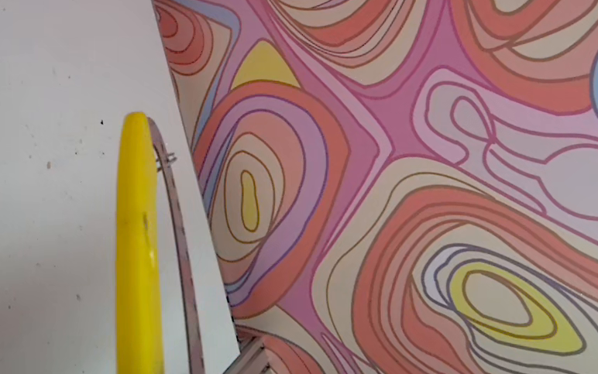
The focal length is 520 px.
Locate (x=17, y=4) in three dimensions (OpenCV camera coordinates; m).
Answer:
(-0.314, -0.193, 0.516)

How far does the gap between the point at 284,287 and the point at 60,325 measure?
44.3cm

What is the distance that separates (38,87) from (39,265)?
185mm

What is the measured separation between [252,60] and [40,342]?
53.1 cm

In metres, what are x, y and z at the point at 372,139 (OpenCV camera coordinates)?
(0.097, -0.068, 0.813)

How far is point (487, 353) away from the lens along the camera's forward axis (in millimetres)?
819

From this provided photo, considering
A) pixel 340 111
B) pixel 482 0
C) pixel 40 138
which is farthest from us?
pixel 340 111

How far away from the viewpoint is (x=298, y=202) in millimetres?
861

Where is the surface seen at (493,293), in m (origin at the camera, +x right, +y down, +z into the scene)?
(0.237, 0.123, 0.804)

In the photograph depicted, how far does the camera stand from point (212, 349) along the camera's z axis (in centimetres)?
77.8

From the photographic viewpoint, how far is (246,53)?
849 millimetres

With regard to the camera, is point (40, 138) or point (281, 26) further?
point (281, 26)

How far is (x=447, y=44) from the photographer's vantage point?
766mm

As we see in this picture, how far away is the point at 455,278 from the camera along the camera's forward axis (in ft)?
2.67

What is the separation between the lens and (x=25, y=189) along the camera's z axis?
48.4 centimetres

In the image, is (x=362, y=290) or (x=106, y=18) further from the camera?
(x=362, y=290)

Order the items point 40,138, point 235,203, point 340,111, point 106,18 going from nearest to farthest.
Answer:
point 40,138 → point 106,18 → point 340,111 → point 235,203

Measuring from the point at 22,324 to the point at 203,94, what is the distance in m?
0.51

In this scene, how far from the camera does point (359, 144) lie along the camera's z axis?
2.690 ft

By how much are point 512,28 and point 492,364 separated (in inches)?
16.24

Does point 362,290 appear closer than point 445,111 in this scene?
No

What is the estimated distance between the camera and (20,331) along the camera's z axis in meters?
0.45

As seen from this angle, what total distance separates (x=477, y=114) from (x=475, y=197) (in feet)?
0.34
